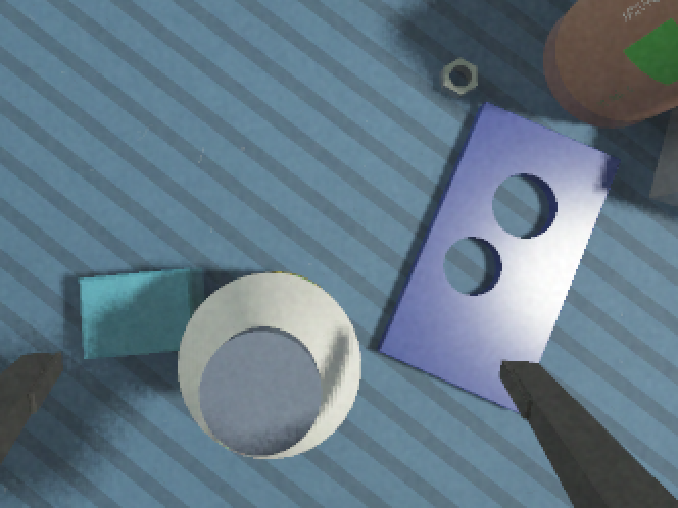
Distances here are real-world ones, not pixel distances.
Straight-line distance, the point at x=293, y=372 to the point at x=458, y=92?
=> 19.4cm
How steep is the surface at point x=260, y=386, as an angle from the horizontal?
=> 0 deg
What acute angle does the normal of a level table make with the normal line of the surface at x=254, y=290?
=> 61 deg
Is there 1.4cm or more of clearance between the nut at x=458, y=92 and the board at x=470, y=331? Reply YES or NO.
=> NO
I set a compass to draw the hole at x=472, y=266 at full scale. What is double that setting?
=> 2.8cm
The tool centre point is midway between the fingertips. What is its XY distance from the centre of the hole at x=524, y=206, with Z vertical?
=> 12.2cm
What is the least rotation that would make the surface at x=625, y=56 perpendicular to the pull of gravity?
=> 90 deg
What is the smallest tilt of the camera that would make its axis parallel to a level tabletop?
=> 86 deg
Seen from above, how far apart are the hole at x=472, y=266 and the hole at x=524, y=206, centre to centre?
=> 3.8cm
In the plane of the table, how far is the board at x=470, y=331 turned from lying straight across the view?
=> 66 deg
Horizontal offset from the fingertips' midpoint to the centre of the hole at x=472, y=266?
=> 8.8cm
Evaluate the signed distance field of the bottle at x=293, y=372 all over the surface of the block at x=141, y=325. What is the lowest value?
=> 0.5cm
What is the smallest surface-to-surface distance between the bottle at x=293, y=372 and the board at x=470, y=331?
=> 1.8cm
